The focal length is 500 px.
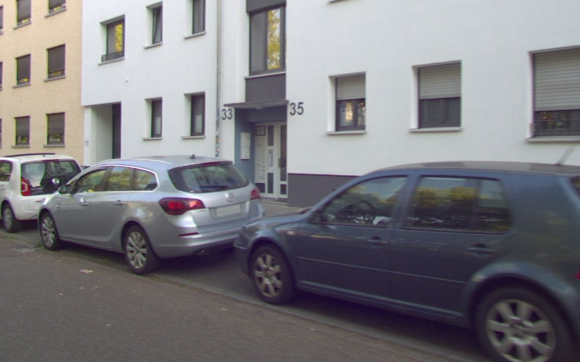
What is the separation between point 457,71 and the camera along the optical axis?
9581 mm

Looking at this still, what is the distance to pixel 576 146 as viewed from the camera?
26.4ft

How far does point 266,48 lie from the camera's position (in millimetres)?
13199

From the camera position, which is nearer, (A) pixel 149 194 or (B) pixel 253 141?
(A) pixel 149 194

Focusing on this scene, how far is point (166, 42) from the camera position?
15.3 m

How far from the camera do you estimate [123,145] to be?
16996 millimetres

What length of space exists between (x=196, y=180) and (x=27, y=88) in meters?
19.0

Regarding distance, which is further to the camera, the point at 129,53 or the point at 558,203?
the point at 129,53

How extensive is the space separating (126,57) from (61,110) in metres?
5.13

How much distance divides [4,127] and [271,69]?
672 inches

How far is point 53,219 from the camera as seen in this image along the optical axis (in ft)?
26.4

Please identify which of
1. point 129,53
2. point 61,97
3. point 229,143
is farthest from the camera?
point 61,97

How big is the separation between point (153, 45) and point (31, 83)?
9.01 meters

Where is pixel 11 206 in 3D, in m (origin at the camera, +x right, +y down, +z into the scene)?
(-5.38, 0.47, 9.75)

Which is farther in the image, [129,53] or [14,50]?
[14,50]

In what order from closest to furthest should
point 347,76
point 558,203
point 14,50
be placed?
1. point 558,203
2. point 347,76
3. point 14,50

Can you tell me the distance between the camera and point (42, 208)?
833 centimetres

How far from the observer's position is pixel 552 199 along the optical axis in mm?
3495

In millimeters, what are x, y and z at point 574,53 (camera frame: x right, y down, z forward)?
(4777, -2080, 8227)

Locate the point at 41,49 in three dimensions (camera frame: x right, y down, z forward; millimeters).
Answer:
(-10702, -5545, 21278)

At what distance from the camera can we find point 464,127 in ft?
30.3

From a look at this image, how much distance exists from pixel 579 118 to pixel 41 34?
822 inches

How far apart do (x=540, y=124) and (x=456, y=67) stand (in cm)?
188
